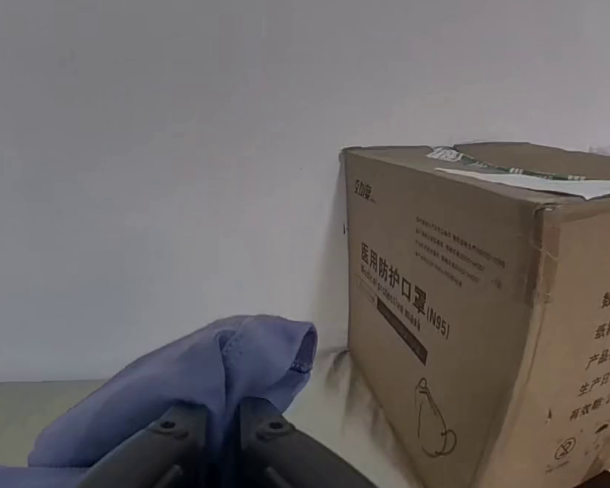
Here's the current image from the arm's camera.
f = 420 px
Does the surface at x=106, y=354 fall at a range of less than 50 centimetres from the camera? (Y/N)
N
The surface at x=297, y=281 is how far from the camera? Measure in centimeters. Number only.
101.0
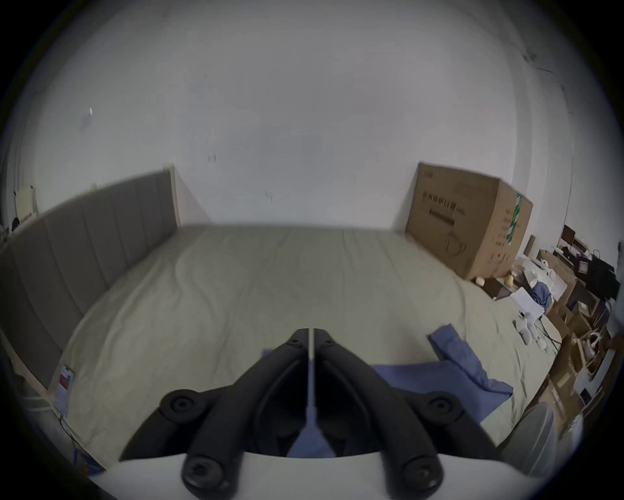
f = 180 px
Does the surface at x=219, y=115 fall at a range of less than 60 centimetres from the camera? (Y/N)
N
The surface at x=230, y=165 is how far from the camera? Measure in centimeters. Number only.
89.6
